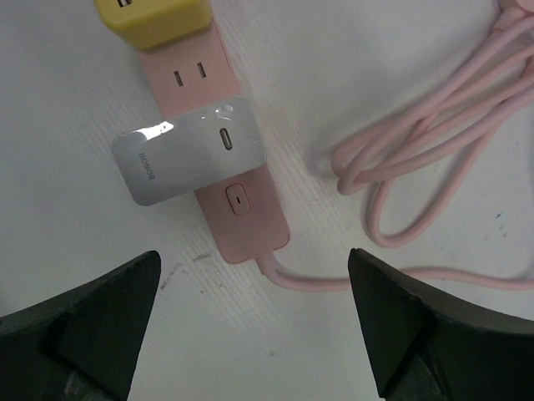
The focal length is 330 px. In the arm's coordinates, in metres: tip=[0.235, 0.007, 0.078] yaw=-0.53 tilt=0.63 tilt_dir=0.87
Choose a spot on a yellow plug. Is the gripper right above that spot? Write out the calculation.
Yellow plug: at (154, 18)
Spot straight below the gripper: (248, 229)
Gap right in the picture ≈ -0.038 m
Gap up in the picture ≈ 0.097 m
Picture right, in the arm's axes = (cos(yaw), sin(yaw)) = (cos(-0.53), sin(-0.53)) = (0.863, -0.506)
Picture up, in the arm's axes = (-sin(yaw), cos(yaw)) = (0.506, 0.863)
Move = gap right × picture right + gap up × picture up = -0.038 × (0.863, -0.506) + 0.097 × (0.506, 0.863) = (0.016, 0.103) m
New position = tip + move = (0.235, 0.007) + (0.016, 0.103) = (0.251, 0.110) m
Length of the move = √(0.016² + 0.103²) = 0.104 m
Lined up (within 0.02 m)? 0.104 ≥ 0.02, so no
